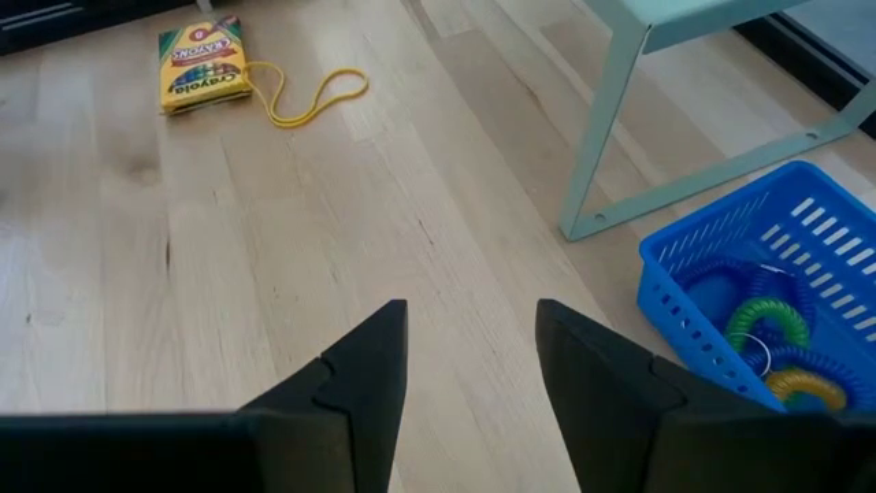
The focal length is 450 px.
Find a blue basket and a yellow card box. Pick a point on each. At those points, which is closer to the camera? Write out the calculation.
Blue basket: pixel (791, 219), depth ≈ 24.9 cm
Yellow card box: pixel (199, 48), depth ≈ 38.6 cm
Comparison: 24.9 < 38.6
Closer to the camera: blue basket
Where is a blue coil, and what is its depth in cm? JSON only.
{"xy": [789, 355], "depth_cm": 21.6}
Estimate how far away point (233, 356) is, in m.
0.260
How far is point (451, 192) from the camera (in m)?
0.309
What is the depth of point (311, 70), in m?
0.380
